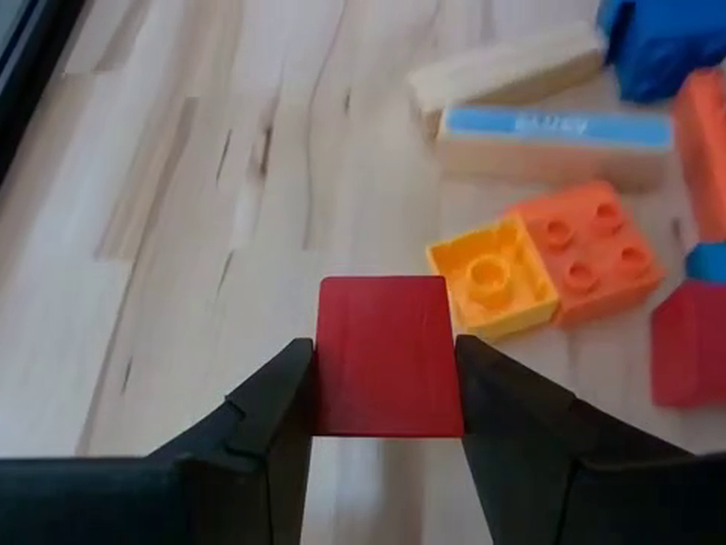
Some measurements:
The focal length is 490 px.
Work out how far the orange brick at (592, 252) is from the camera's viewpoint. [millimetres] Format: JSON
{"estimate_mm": 157}
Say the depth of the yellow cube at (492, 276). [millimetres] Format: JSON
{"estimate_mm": 159}
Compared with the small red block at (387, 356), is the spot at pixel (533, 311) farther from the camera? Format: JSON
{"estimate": true}
